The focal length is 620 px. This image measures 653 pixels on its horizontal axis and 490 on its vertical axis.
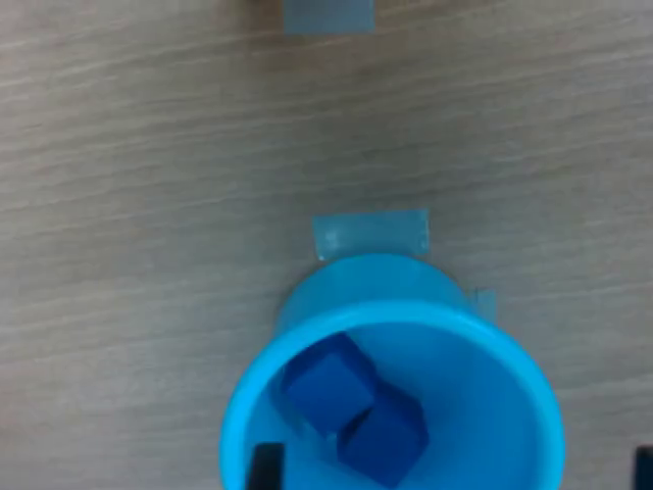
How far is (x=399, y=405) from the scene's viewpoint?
24.3cm

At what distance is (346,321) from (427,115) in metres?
0.094

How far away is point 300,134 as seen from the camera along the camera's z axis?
0.754ft

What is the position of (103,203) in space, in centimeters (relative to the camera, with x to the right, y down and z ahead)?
(-8.5, -1.6, 23.9)

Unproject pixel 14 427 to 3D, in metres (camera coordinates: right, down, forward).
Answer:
(-0.132, 0.077, 0.269)

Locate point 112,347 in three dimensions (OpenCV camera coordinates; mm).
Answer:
(-87, 41, 257)

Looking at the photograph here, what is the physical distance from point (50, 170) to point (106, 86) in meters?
0.039

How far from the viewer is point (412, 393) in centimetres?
25.7

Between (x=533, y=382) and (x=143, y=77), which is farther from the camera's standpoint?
(x=143, y=77)

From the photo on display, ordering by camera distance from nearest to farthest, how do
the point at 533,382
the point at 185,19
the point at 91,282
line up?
the point at 533,382
the point at 185,19
the point at 91,282

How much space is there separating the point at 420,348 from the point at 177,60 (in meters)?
0.143

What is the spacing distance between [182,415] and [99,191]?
0.328 ft

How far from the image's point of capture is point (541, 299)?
24.7cm

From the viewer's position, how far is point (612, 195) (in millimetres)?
234

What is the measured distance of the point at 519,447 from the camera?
0.203 m

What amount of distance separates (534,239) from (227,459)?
0.454 ft

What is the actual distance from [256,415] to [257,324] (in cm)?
5.5

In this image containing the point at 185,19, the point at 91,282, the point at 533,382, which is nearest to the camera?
the point at 533,382

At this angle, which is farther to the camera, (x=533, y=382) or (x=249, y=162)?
(x=249, y=162)

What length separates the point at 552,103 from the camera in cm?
22.5

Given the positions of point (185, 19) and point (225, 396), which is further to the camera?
point (225, 396)

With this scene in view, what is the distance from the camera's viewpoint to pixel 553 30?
0.715ft

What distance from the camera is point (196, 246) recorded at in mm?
243
